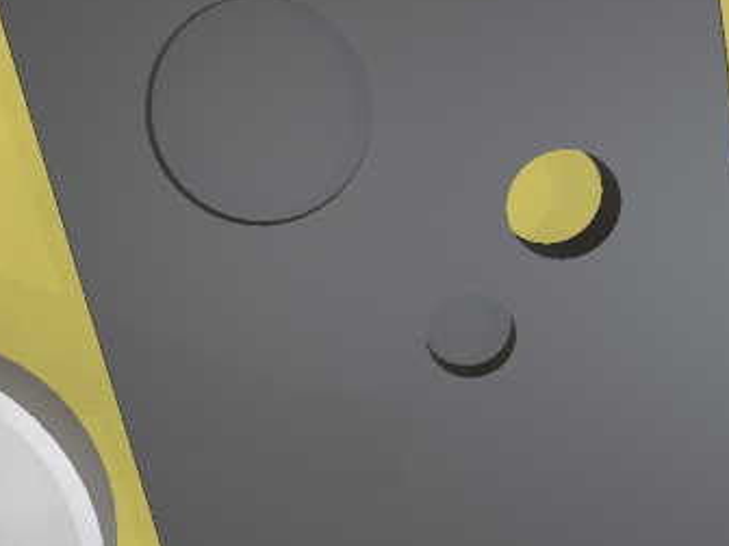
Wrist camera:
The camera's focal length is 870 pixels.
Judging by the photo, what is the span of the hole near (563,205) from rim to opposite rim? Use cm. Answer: 2
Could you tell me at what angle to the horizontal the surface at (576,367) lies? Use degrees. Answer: 0
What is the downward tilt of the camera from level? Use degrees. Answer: 76
